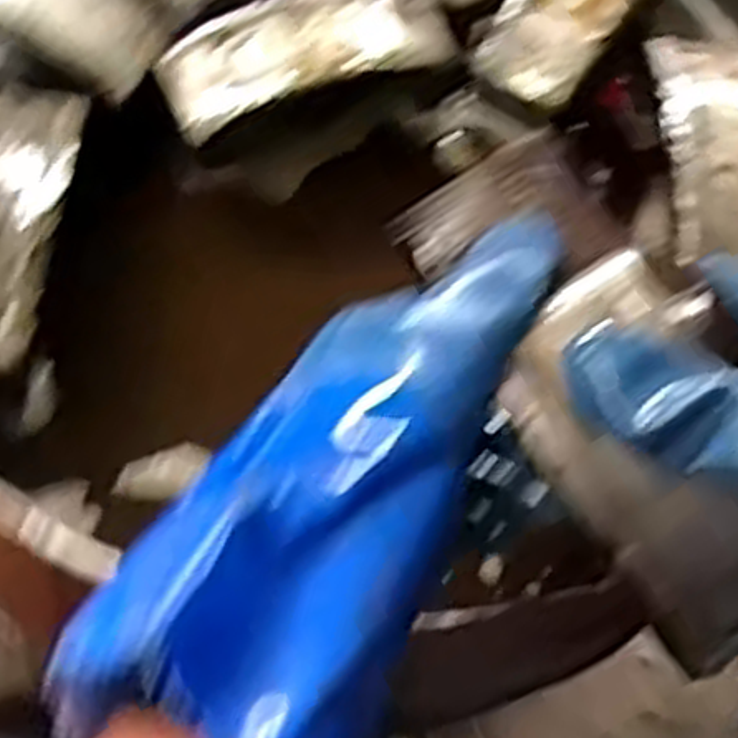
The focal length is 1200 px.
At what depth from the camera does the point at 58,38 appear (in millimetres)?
630

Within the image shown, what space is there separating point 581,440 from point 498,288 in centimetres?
5.5

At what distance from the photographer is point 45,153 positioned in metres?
0.601

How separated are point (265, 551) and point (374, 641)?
0.037 meters

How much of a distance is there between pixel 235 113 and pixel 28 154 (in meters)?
0.111

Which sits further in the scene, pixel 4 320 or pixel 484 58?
pixel 484 58

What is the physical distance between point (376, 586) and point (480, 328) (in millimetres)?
88

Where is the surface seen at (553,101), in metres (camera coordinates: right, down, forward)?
(0.105, -0.153, 0.680)

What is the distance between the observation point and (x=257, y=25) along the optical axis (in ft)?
2.119

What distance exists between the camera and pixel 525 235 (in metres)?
0.404

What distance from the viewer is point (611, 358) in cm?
36.8

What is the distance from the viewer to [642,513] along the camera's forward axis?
0.392 m

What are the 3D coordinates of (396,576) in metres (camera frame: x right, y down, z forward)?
(0.007, 0.057, 0.332)

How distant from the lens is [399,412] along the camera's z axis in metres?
0.351

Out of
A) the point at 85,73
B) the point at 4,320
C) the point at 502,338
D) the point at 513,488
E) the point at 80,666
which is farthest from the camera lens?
the point at 85,73

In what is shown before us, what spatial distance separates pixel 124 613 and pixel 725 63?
52.0 centimetres

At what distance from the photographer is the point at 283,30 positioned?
646 millimetres

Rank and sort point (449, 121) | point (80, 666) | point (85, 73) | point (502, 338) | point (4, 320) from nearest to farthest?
1. point (80, 666)
2. point (502, 338)
3. point (4, 320)
4. point (85, 73)
5. point (449, 121)

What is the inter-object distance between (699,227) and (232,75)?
26.2 cm

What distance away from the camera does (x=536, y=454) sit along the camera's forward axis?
0.387 meters

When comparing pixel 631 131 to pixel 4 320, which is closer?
pixel 4 320

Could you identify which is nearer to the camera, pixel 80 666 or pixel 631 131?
pixel 80 666

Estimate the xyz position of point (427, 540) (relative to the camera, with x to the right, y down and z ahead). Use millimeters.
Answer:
(17, 49, 344)
